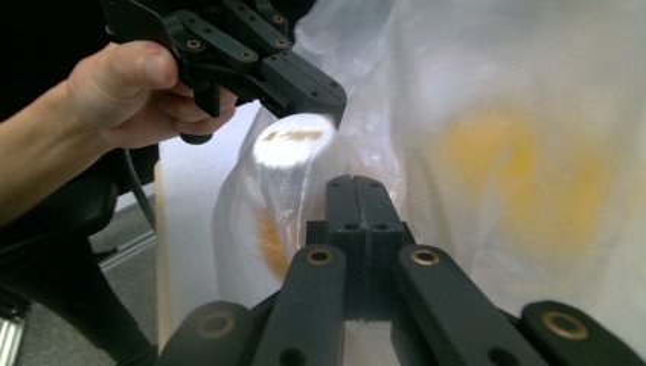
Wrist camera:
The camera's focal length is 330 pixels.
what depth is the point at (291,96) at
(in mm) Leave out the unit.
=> 138
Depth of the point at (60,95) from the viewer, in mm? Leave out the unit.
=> 211
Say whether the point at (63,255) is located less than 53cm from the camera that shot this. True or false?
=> True.
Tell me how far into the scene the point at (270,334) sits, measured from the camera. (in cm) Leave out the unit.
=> 5
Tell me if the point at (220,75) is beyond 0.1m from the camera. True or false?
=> True.
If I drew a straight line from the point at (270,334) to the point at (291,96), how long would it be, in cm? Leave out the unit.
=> 11
